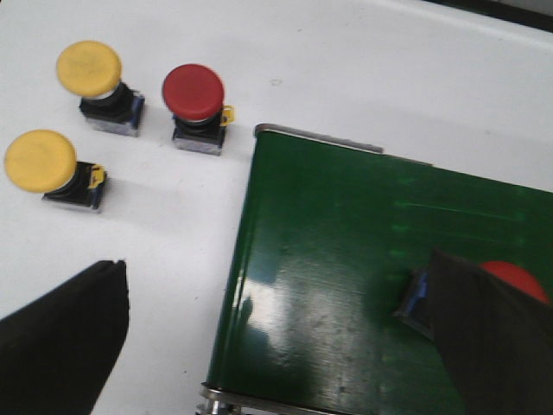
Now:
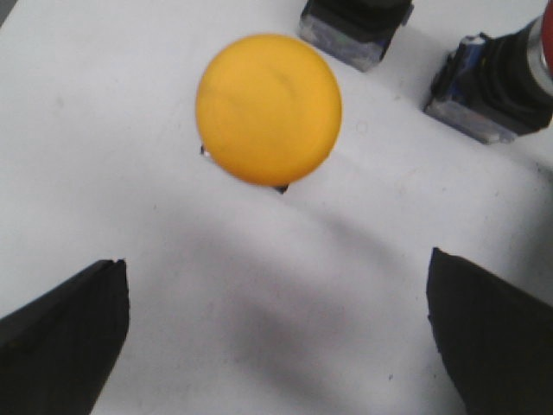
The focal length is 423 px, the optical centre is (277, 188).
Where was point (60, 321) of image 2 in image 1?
on the gripper
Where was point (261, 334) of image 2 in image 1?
hidden
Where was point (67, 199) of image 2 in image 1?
out of view
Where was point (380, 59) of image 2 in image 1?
[136, 128]
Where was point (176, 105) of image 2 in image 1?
hidden
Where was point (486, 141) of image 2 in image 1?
[218, 154]
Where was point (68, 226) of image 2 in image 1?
out of view
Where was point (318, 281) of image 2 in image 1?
[137, 258]
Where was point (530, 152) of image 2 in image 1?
[247, 152]
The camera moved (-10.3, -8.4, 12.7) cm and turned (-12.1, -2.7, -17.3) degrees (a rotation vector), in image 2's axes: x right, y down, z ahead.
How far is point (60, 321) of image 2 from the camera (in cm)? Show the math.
Match in image 1: it moves with the camera, so can't triangulate
Depth by eye ≈ 7.4 cm
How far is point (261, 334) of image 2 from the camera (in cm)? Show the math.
Match in image 1: hidden, so can't triangulate
Depth by eye ≈ 17.8 cm
